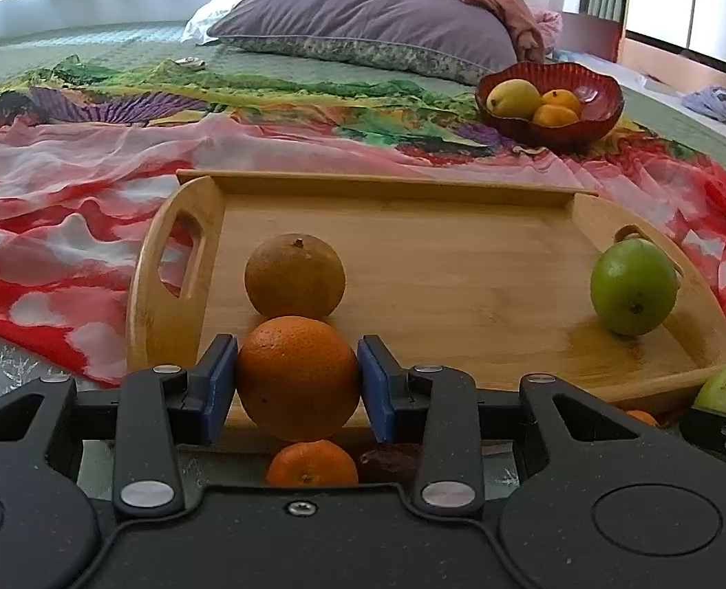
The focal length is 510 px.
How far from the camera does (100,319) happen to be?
0.255 metres

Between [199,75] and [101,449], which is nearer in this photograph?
[101,449]

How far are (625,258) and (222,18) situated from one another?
1018mm

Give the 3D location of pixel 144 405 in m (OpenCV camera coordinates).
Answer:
(-0.038, 0.021, 0.085)

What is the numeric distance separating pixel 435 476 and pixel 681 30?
175.0 cm

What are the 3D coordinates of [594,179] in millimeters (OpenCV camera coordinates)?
(252, -114, 503)

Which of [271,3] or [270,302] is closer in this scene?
[270,302]

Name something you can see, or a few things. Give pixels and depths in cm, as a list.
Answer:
- wooden tray (442, 263): 34.7 cm

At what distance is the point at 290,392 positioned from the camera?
131 mm

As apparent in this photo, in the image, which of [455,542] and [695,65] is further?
[695,65]

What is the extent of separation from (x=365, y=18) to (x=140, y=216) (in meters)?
0.788

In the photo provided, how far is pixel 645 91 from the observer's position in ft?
3.749

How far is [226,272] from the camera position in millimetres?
310

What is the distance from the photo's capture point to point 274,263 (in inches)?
9.97

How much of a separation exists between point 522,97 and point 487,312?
448 millimetres

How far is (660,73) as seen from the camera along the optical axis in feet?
4.543

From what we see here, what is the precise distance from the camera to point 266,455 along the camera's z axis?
211mm

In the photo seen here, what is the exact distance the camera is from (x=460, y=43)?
3.036 ft
